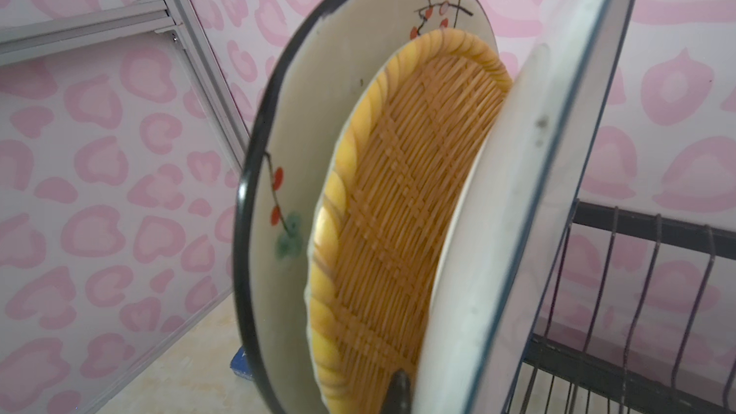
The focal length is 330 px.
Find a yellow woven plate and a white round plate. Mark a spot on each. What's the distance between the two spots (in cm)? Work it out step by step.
Yellow woven plate: pixel (443, 97), depth: about 13.3 cm
White round plate: pixel (367, 17), depth: about 9.9 cm
Offset in the image plane: about 2.8 cm
Depth offset = 13.3 - 9.9 = 3.4 cm
Distance = sqrt(offset in the image plane^2 + depth offset^2) = sqrt(2.8^2 + 3.4^2) = 4.4 cm
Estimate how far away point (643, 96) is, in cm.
24.8
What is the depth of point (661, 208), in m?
0.280
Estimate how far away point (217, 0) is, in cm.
44.6
